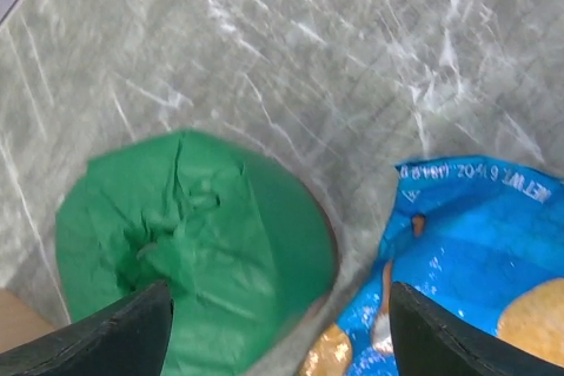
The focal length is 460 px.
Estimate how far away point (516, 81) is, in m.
0.24
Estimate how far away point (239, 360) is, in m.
0.19
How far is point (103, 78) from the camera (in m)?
0.33
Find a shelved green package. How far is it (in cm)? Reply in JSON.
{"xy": [185, 209], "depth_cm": 18.2}
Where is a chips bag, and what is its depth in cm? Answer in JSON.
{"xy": [546, 262], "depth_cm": 21.8}
